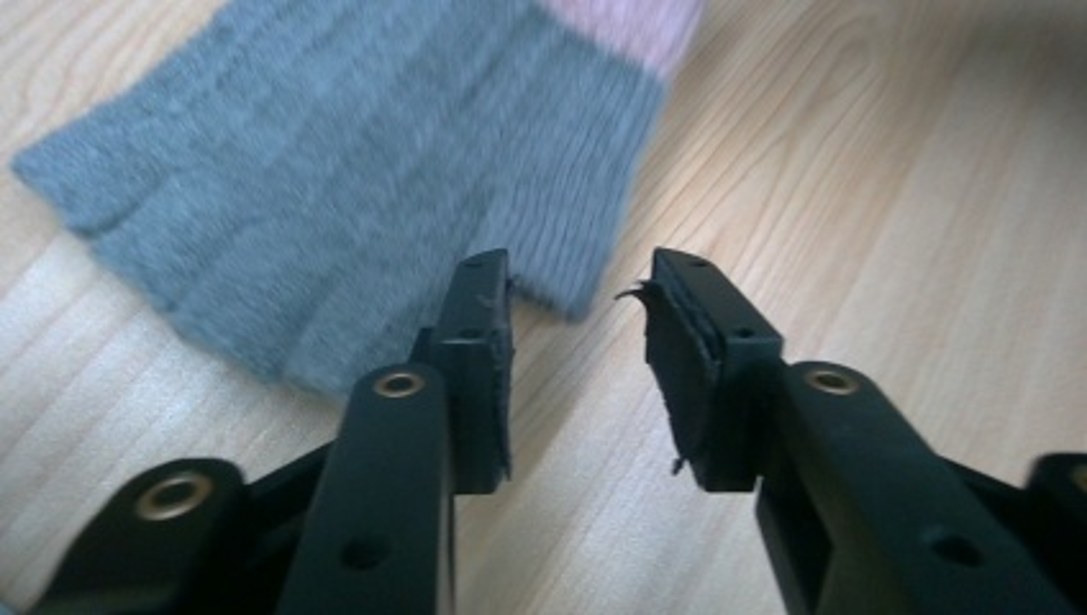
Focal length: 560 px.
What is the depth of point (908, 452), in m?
0.060
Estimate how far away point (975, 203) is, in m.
0.177
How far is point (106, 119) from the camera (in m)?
0.105
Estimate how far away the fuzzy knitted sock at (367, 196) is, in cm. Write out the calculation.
Physical size ≈ 11.2 cm
Endpoints: (44, 196), (624, 196)
Size in the image = 624 − 44 = 580 px
Depth = focal length × physical size ÷ size in the image = 560 × 11.2 ÷ 580 = 10.8 cm
